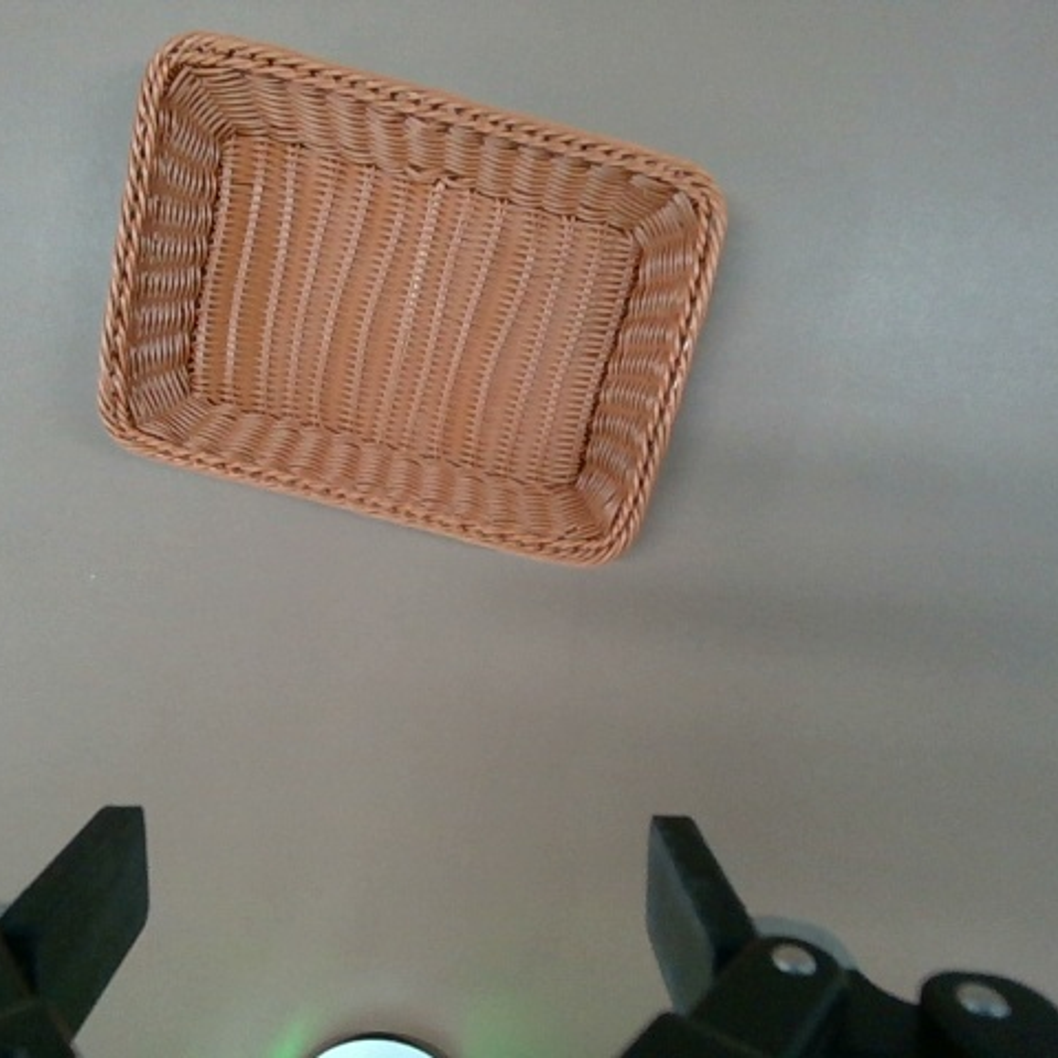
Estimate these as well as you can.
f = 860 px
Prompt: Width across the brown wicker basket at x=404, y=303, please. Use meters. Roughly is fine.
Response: About 0.34 m.

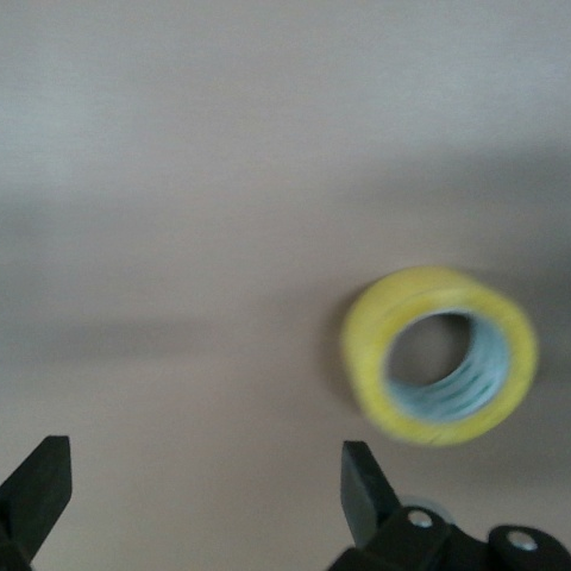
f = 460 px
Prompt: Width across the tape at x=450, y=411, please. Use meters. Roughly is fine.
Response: About 0.12 m.

